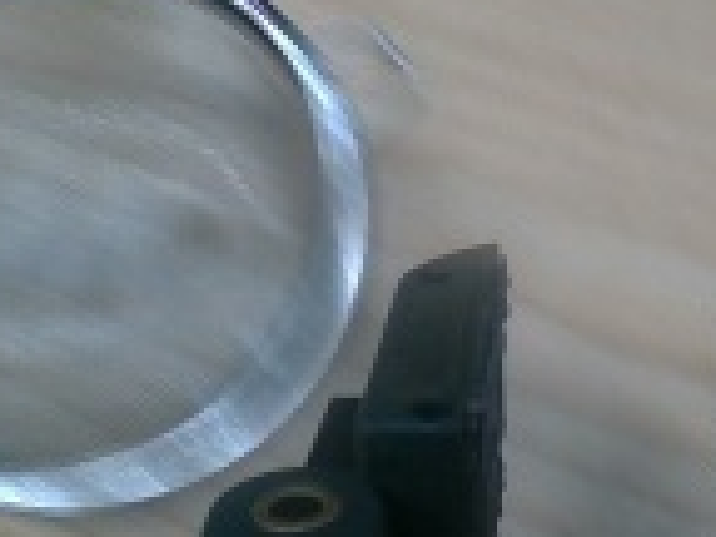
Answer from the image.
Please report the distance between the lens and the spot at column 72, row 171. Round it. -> 17 centimeters.
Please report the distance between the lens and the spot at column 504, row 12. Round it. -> 19 centimeters.
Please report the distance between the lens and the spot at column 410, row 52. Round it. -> 18 centimeters.
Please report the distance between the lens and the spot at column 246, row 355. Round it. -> 15 centimeters.
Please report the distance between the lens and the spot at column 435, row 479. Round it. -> 7 centimeters.
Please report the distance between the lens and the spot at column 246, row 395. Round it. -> 15 centimeters.
